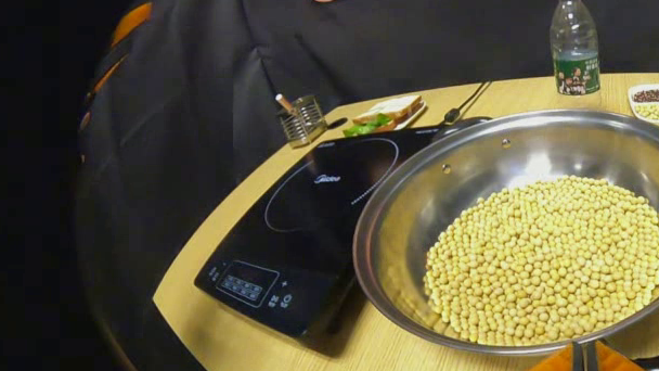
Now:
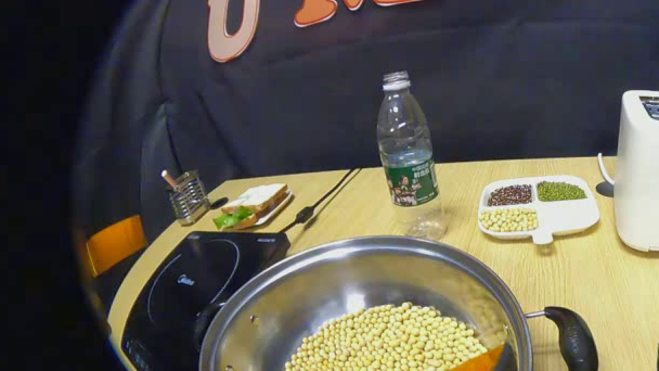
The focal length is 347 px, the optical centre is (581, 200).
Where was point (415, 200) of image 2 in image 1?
[584, 89]
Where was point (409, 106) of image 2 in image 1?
[580, 12]
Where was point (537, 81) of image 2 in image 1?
out of view
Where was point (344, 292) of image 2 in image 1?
[531, 158]
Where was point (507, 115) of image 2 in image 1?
[634, 38]
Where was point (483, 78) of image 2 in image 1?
[612, 4]
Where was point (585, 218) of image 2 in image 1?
out of view
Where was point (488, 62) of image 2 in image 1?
out of view
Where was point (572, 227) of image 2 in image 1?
out of view
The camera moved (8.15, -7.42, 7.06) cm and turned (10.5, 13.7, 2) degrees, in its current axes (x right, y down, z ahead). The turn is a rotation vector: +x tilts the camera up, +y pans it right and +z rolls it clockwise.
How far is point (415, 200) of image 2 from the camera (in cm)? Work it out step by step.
Same point in image 1: (584, 89)
Lens distortion: too large to triangulate
Depth ≈ 36.0 cm
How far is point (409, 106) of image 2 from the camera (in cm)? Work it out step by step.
Same point in image 1: (580, 12)
Lens distortion: too large to triangulate
Depth ≈ 32.3 cm
